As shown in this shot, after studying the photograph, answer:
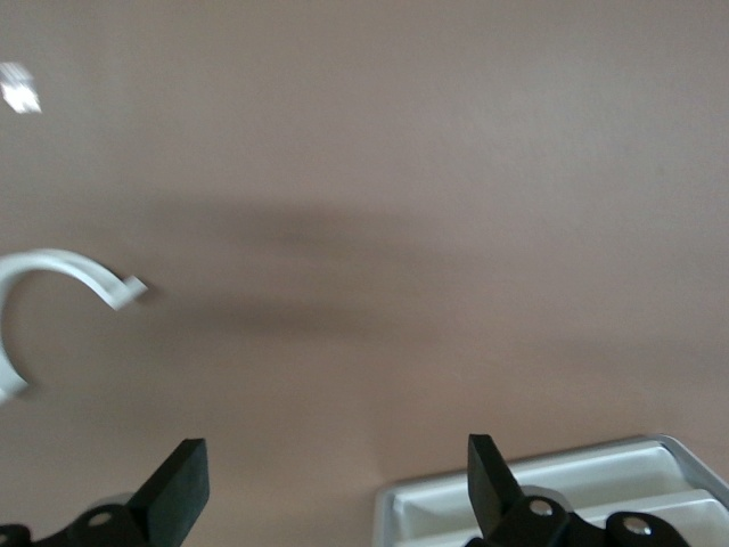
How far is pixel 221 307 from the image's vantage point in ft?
1.348

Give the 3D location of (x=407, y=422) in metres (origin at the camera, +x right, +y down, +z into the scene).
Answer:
(0.038, 0.140, 0.428)

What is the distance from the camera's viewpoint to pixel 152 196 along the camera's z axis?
0.389 metres

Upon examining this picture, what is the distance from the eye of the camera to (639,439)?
0.415m

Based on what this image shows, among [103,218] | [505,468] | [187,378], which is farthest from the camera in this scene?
[187,378]

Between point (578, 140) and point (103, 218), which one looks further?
point (103, 218)

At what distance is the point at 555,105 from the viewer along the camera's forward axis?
35.2 centimetres

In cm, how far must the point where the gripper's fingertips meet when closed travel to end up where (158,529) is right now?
6.6

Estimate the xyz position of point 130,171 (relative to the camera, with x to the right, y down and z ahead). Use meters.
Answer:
(-0.209, -0.094, 0.385)

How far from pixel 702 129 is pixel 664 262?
0.109 metres

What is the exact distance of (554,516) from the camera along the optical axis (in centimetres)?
10.0

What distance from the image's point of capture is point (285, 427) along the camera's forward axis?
1.436 ft

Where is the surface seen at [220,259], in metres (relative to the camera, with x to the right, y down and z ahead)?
(-0.134, -0.017, 0.400)

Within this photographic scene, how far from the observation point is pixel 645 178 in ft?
1.182

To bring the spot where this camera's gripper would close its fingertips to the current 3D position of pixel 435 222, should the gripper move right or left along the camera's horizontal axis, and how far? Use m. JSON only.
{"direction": "right", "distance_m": 0.068}

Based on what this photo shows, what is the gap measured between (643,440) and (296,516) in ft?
1.154

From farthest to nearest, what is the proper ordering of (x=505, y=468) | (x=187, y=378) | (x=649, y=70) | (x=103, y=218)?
(x=187, y=378), (x=103, y=218), (x=649, y=70), (x=505, y=468)

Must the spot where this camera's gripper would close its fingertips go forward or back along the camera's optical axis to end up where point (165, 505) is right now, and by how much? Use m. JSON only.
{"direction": "back", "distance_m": 0.045}

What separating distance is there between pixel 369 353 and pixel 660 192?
0.931 feet

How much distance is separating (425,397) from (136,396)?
28.7 centimetres

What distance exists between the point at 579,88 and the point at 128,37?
36.7 cm

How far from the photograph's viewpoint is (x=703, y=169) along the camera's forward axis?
35.6 cm

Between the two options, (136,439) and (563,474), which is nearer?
(563,474)

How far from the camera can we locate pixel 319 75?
0.357 metres

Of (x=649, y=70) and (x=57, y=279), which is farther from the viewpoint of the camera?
(x=57, y=279)

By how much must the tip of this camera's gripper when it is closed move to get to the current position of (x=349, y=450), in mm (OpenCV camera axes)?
(-9, 110, 275)

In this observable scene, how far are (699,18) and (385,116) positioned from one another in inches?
9.66
